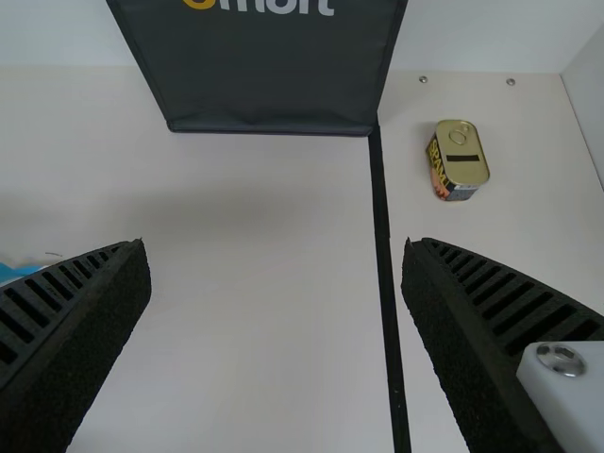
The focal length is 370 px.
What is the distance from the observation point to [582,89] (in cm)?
54.3

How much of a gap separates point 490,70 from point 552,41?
86mm

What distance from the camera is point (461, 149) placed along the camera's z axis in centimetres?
47.0

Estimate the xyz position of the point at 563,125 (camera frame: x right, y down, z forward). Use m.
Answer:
(0.391, -0.151, 0.548)

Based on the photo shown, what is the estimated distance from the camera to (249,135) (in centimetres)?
52.6

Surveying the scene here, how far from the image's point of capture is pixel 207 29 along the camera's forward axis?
385mm

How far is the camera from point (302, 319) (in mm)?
423

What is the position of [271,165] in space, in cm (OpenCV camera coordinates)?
(-4.3, -8.2, 50.7)

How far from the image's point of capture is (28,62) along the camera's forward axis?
0.573 metres

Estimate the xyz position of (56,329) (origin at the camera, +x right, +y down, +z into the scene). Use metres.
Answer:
(-0.050, 0.021, 0.074)

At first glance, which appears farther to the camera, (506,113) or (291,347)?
(506,113)

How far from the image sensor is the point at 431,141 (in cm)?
49.5

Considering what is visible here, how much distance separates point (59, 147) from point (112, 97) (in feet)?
0.349

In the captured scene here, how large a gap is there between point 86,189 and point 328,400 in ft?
1.320

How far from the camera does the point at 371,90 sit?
457 millimetres

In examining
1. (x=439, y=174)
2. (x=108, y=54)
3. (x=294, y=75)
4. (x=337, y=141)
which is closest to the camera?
(x=294, y=75)

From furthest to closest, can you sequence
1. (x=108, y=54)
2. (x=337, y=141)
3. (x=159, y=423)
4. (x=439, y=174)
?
(x=108, y=54)
(x=337, y=141)
(x=439, y=174)
(x=159, y=423)

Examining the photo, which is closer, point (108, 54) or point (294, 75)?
point (294, 75)

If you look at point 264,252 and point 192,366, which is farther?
point 264,252

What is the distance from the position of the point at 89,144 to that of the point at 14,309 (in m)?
0.516

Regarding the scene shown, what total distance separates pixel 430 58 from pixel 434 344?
23.01 inches

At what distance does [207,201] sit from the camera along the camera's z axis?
0.482m

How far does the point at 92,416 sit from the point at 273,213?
11.58 inches
